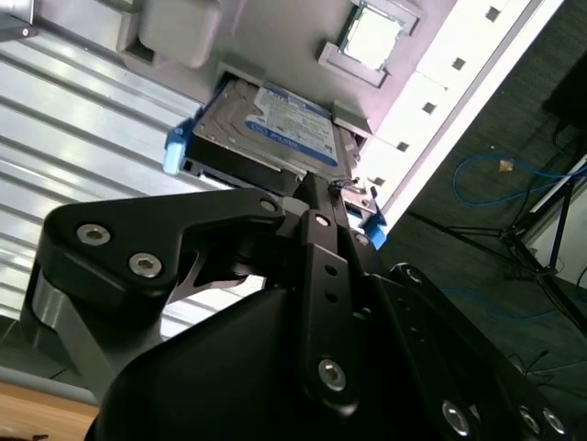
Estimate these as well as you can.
What distance is there between the point at (x=317, y=304) and the point at (x=559, y=141) (millimetres)? Format: JSON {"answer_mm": 1376}
What's the depth of the point at (x=510, y=386) in this frame (millimetres)? Format: JSON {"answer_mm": 85}
distance from camera to the point at (x=397, y=169) (millimetres)? Format: JSON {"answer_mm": 342}
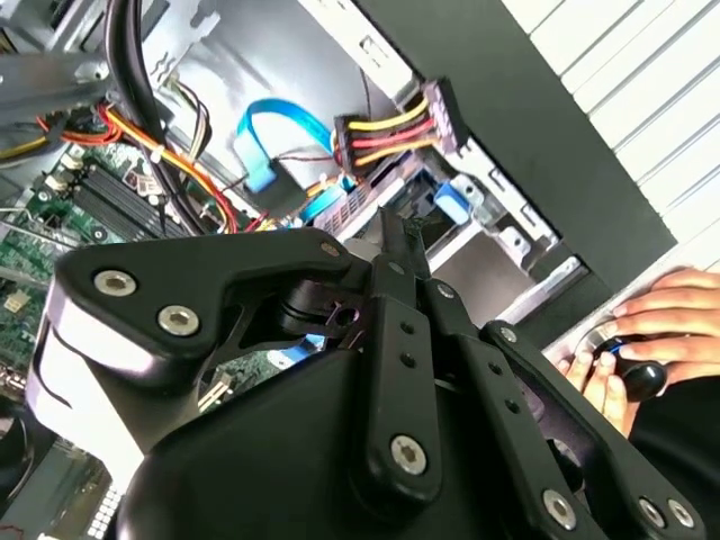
What distance is there between the point at (x=277, y=278) and the point at (x=317, y=267) (millimetres)? Format: JSON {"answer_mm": 13}
What's the depth of the point at (x=687, y=273) in this frame (millimetres)? Format: JSON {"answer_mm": 392}
distance from camera to the point at (x=433, y=489) (millimetres)? Format: JSON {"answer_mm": 61}
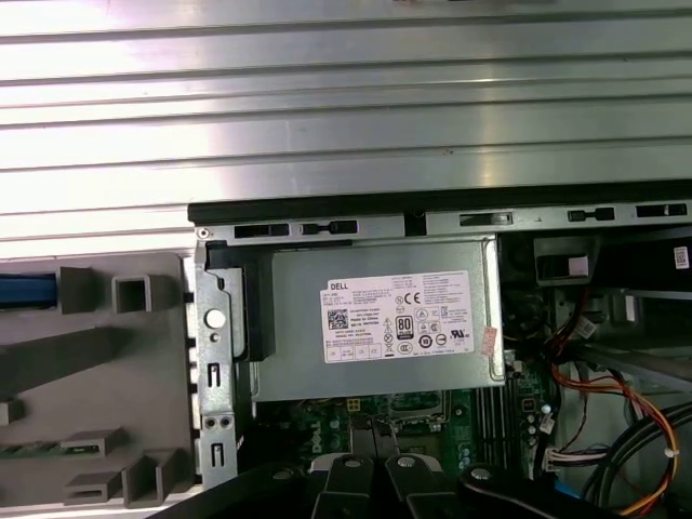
What distance is there between the point at (x=129, y=421) and the point at (x=4, y=338) (millimetres)? Format: JSON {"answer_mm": 129}
What's the depth of the point at (x=265, y=42) in this frame (millimetres)? Format: JSON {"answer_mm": 381}
distance from camera to the point at (x=599, y=318) (millimetres)? Format: JSON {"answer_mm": 367}
